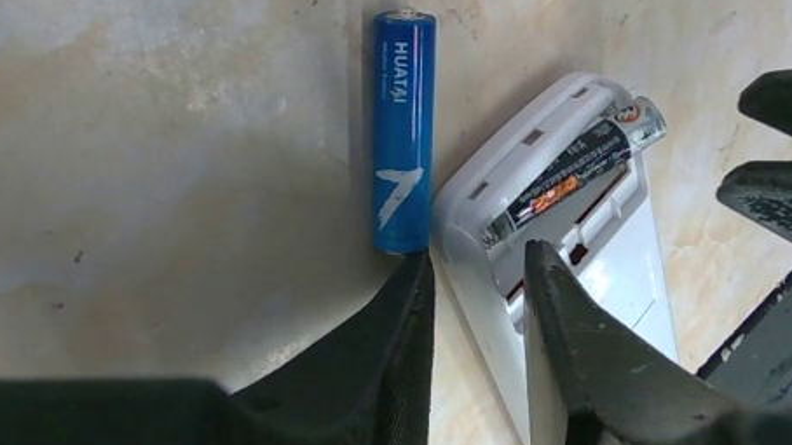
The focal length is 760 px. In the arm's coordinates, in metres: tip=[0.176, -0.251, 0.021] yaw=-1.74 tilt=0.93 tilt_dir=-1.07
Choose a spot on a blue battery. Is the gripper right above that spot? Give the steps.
Blue battery: at (402, 27)
Going straight down, the gripper lands at: (483, 260)
Offset right in the image: about -0.016 m
Offset up in the image: about 0.048 m
Image right, in the arm's axes = (cos(yaw), sin(yaw)) = (cos(-1.74), sin(-1.74)) = (-0.168, -0.986)
Image up, in the arm's axes = (-sin(yaw), cos(yaw)) = (0.986, -0.168)
Move = offset right * image right + offset up * image up = -0.016 * (-0.168, -0.986) + 0.048 * (0.986, -0.168) = (0.050, 0.008) m
New position = tip + move = (0.176, -0.251) + (0.050, 0.008) = (0.226, -0.243) m
Length of the move = sqrt(0.050^2 + 0.008^2) = 0.051 m
Lined up (within 0.02 m)? 0.051 >= 0.02, so no
